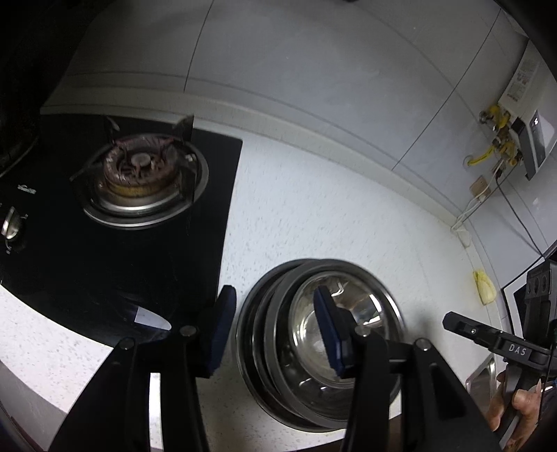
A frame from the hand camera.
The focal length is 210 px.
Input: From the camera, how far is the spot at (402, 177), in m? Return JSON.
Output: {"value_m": 0.554}
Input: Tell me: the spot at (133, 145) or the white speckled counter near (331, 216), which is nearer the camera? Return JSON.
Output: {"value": "spot at (133, 145)"}
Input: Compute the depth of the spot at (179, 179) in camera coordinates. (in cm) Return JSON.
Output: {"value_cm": 25.2}
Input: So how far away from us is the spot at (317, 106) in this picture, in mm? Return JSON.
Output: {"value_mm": 403}
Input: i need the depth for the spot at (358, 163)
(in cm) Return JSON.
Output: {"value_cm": 50.7}
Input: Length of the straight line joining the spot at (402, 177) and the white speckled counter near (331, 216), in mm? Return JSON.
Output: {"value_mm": 374}
